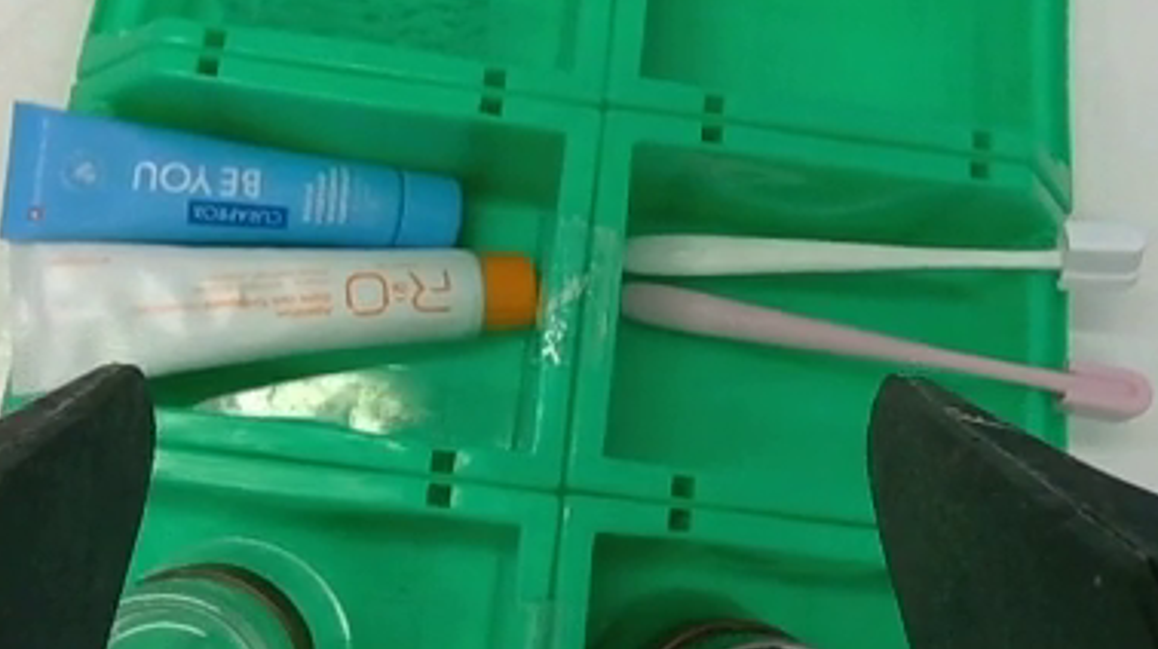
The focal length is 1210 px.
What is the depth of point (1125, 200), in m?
0.476
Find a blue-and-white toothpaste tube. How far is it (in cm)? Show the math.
Pixel: (90, 176)
Edges: (8, 172), (455, 181)
Apparent size = sqrt((455 - 8)**2 + (181 - 172)**2) = 447 px
Real size ~ 14.6 cm
Depth = focal length * real size / apparent size = 1210 * 14.6 / 447 = 39.5 cm
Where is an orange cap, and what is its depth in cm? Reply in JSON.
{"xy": [513, 295], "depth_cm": 41.4}
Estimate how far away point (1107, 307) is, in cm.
46.4
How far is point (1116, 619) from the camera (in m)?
0.086
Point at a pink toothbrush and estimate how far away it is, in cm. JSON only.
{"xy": [1104, 390], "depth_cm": 39.5}
